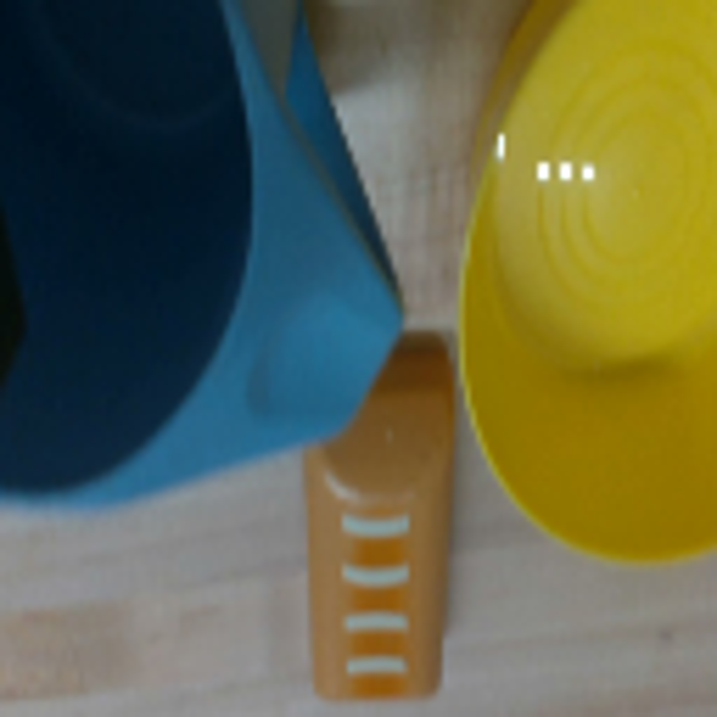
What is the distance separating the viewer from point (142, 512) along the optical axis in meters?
0.229

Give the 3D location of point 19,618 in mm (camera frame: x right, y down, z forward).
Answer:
(-119, 69, 244)

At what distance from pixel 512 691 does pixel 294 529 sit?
9.8cm

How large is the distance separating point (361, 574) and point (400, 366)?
0.048 m

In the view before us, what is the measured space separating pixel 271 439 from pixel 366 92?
0.292ft

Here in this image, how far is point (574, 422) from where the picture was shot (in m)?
0.196

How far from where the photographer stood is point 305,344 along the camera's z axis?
0.111 m

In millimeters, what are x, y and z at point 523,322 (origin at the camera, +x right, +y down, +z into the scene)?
(47, -7, 198)

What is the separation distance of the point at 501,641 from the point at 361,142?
14.6cm

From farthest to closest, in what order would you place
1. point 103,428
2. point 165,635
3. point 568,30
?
point 165,635 > point 568,30 > point 103,428

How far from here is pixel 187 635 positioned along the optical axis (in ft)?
0.814

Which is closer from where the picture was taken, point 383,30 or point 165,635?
point 383,30

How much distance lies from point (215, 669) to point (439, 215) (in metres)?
0.150

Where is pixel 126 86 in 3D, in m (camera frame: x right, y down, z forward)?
(-0.057, -0.050, 0.171)

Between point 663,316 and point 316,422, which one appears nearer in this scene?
point 316,422

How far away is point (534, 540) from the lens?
0.770ft

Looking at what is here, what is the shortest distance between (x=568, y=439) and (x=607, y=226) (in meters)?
0.045

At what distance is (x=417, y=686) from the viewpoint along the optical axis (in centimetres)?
22.6

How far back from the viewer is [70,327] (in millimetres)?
130

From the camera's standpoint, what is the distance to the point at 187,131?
0.172m

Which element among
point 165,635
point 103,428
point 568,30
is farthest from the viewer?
point 165,635

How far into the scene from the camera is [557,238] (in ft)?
0.634

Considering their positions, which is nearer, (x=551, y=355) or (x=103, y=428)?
(x=103, y=428)
